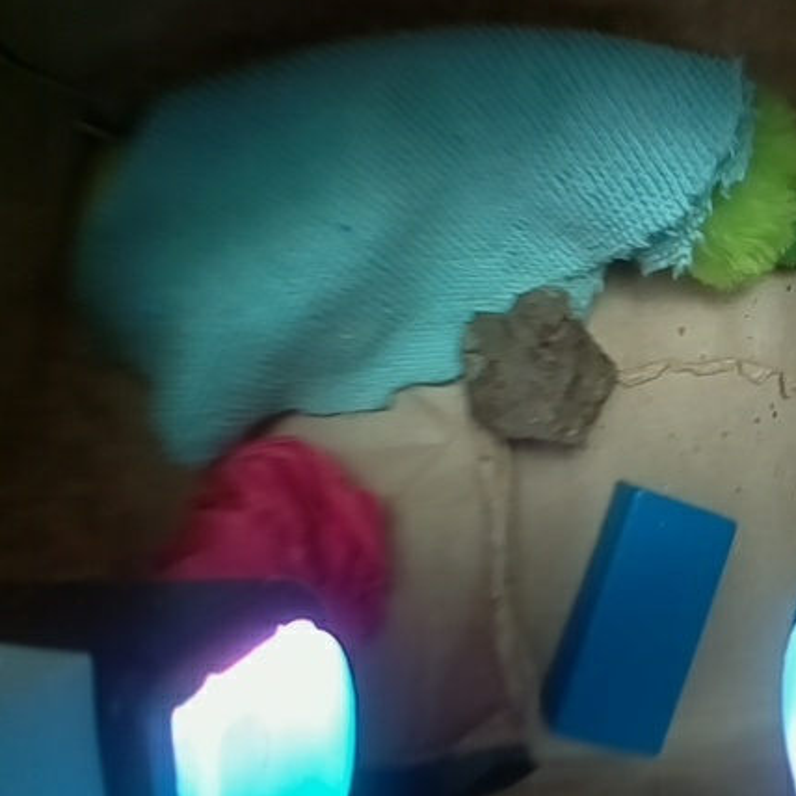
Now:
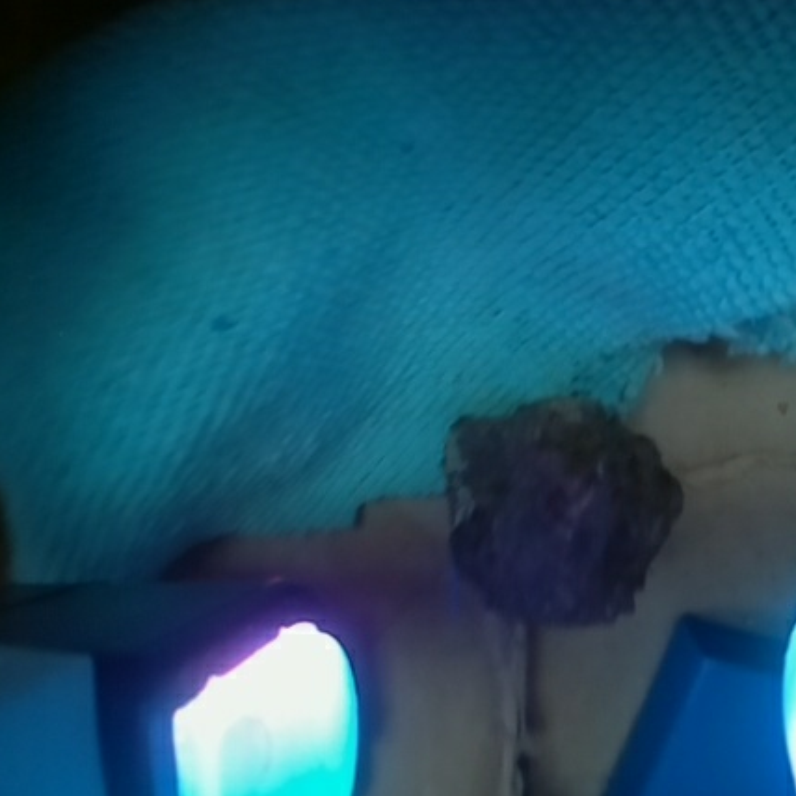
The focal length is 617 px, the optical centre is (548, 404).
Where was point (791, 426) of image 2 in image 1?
[686, 343]
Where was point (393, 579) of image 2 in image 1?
[415, 449]
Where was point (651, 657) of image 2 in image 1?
[600, 507]
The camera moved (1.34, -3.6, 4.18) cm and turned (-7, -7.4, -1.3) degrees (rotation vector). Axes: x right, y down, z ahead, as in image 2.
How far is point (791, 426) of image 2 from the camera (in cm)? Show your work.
Match in image 1: (686, 343)
Lens distortion: small
With the camera's turn undone = (686, 343) rotated by (7, 7.4, 1.3) degrees = (779, 266)
Disparity in y = 266 - 426 = -160 px
Pixels from centre = 266 - 404 = -138 px
Depth = (focal length * move down - pixels from centre * move ahead) / disparity = (617 * (-3.6) - (-138) * 4.18) / (-160) = (-2221.2 - (-576.84)) / (-160) = -1644.36 / (-160) = 10.3 cm
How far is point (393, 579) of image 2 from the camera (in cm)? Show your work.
Match in image 1: (415, 449)
Lens distortion: small
With the camera's turn undone = (415, 449) rotated by (7, 7.4, 1.3) degrees = (497, 371)
Disparity in y = 371 - 579 = -208 px
Pixels from centre = 371 - 404 = -33 px
Depth = (focal length * move down - pixels from centre * move ahead) / disparity = (617 * (-3.6) - (-33) * 4.18) / (-208) = (-2221.2 - (-137.94)) / (-208) = -2083.26 / (-208) = 10.0 cm
